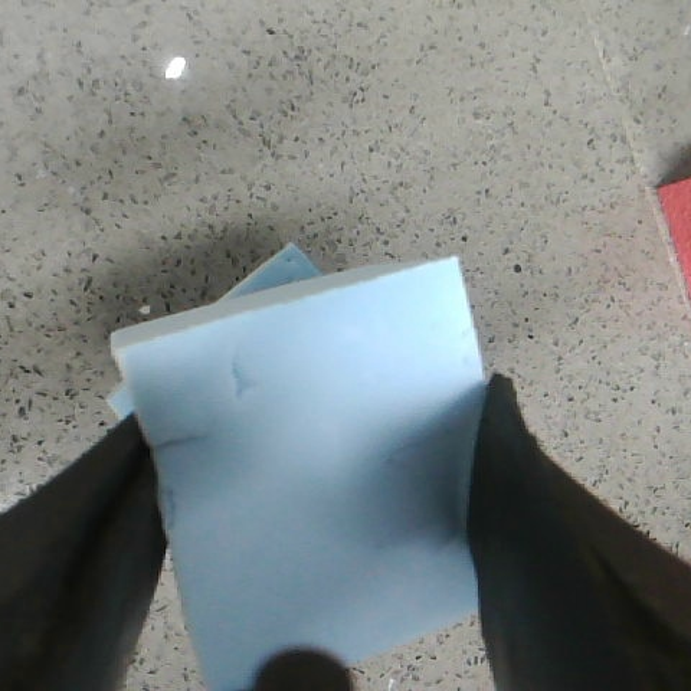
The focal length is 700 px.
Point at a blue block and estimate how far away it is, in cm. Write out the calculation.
Position in the image: (310, 409)
Edges: (163, 513), (476, 433)
Size in the image = sqrt((476 - 163)^2 + (513 - 433)^2) = 323 px
Real size ≈ 5.2 cm
Depth = focal length * real size / size in the image = 700 * 5.2 / 323 = 11.3 cm
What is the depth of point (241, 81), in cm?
23.2
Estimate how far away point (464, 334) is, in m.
0.117
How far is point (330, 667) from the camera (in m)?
0.082
